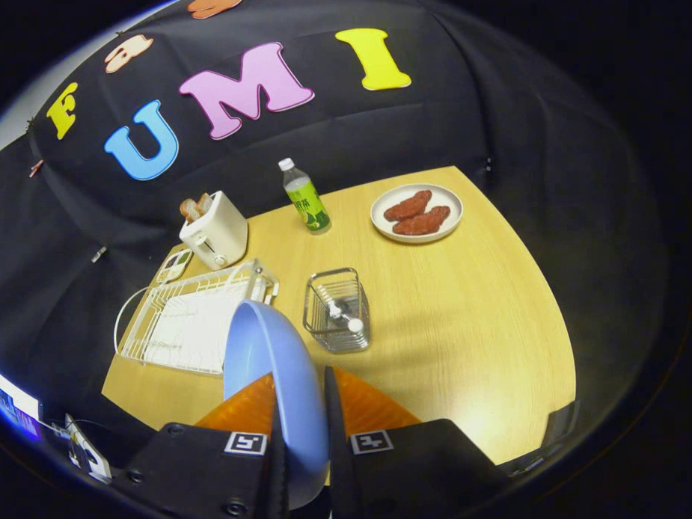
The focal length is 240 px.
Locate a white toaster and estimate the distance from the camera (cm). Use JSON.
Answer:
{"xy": [214, 230], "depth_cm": 51.3}

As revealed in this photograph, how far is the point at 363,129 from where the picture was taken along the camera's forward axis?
630 millimetres

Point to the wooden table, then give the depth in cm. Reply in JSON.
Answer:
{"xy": [461, 328], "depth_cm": 30.2}

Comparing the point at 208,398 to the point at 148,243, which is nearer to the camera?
the point at 208,398

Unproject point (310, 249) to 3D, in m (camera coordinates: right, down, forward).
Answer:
(-0.077, -0.026, 0.535)

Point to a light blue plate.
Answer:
(274,365)

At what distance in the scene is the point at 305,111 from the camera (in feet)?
1.859

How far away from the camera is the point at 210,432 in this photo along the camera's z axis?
0.053 metres

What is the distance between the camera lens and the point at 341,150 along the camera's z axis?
676 millimetres

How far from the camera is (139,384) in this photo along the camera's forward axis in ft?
1.204

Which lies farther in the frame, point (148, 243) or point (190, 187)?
point (148, 243)

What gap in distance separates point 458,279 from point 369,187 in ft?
1.370

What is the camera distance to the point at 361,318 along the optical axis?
0.981 ft

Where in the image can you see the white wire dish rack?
(184, 321)

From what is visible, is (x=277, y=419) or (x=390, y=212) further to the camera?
(x=390, y=212)

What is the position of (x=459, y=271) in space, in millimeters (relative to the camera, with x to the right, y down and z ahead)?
(188, 21, 373)

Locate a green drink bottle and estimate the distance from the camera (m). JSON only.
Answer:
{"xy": [304, 195], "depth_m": 0.486}

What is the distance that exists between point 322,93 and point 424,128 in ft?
1.084

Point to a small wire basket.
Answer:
(339, 309)

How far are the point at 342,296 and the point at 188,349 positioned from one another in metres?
0.362

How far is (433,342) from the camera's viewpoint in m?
0.302

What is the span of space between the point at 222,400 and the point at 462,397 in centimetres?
36.7

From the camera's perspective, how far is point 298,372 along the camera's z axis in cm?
10.0
